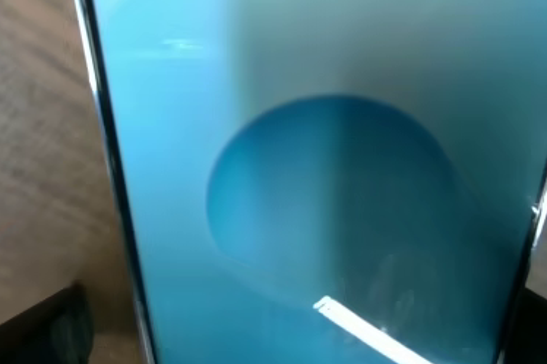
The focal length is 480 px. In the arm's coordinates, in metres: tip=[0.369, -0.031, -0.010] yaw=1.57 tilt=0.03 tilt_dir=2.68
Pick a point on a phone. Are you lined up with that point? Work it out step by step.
Phone: at (337, 38)
Where the gripper would land: (293, 311)
Error right in the picture ≈ 0.006 m
Error up in the picture ≈ 0.056 m
Picture right, in the arm's axes = (cos(yaw), sin(yaw)) = (cos(1.57), sin(1.57)) = (0.001, 1.000)
Picture up, in the arm's axes = (-sin(yaw), cos(yaw)) = (-1.000, 0.001)
Move = error right × picture right + error up × picture up = 0.006 × (0.001, 1.000) + 0.056 × (-1.000, 0.001) = (-0.056, 0.006) m
Target = tip + move = (0.369, -0.031) + (-0.056, 0.006) = (0.313, -0.025) m
Distance to move = √((-0.056)² + 0.006²) = 0.056 m
Lined up (within 0.02 m)? 0.056 ≥ 0.02, so no
